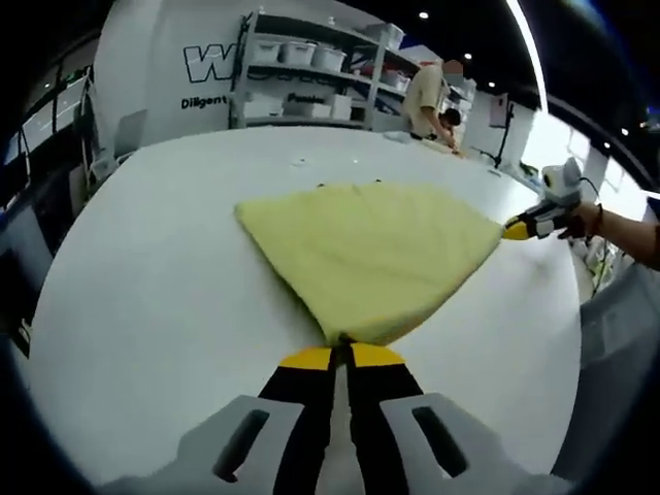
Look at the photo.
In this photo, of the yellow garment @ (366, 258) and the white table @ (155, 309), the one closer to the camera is the white table.
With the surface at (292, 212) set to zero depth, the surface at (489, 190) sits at 34.2 centimeters.
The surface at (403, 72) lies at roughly 260.0 centimeters from the camera.
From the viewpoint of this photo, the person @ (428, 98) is 114.3 centimeters away.
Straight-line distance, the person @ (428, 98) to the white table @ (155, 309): 167.1 centimeters.
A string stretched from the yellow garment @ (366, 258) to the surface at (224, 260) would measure 12.4 centimeters.
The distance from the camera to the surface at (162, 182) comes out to 28.9 centimeters.
